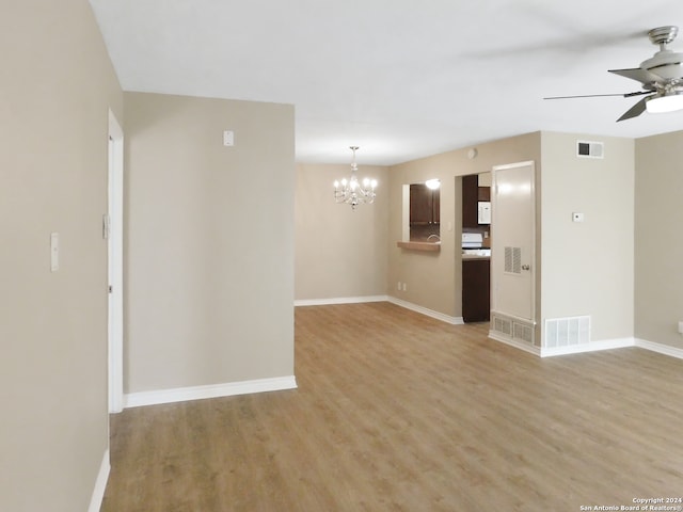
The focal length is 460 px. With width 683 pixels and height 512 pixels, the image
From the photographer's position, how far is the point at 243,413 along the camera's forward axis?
11.5 ft

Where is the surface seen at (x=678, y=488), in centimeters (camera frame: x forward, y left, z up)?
(250, -181, -125)

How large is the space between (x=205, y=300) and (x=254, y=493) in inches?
69.4

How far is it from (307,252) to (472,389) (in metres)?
4.57

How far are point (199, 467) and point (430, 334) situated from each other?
3.90 m

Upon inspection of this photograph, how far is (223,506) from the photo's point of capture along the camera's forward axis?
92.0 inches

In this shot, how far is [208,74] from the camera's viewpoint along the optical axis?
3.25 m

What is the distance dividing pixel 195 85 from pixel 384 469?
9.76ft

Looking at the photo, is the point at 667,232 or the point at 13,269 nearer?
the point at 13,269

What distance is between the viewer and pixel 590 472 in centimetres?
267

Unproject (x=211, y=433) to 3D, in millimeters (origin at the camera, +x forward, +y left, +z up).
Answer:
(3166, 884, -1211)

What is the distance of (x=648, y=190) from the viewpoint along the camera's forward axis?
537cm

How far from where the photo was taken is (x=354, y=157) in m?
7.25

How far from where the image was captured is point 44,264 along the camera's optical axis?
4.63ft

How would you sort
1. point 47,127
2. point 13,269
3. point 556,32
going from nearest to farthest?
1. point 13,269
2. point 47,127
3. point 556,32

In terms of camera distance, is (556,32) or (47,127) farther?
(556,32)

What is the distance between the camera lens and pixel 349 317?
7105 mm

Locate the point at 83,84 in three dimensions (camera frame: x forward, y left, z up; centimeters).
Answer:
(205, 114, 76)

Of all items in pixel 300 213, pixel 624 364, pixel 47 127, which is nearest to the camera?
pixel 47 127

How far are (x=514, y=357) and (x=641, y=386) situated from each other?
3.88ft

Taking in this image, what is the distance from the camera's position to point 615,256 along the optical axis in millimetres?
5477

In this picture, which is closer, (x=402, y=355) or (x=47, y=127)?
(x=47, y=127)

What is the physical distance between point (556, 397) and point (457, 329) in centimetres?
250
